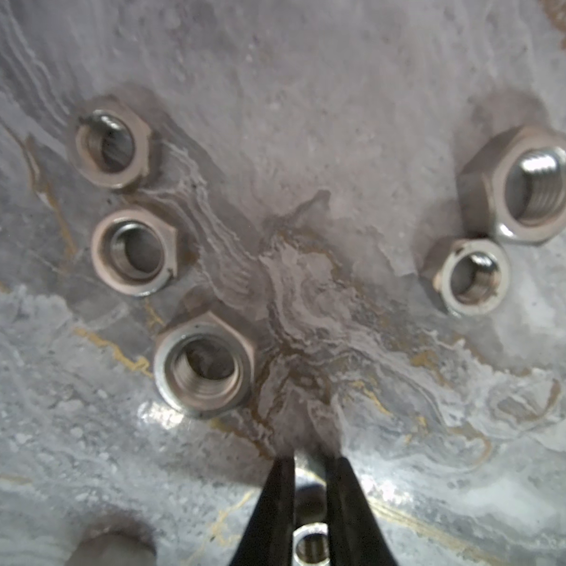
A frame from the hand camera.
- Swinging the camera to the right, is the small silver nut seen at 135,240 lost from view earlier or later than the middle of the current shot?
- Earlier
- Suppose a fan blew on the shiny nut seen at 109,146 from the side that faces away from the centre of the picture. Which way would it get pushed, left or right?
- Right
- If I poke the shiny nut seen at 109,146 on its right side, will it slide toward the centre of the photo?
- No
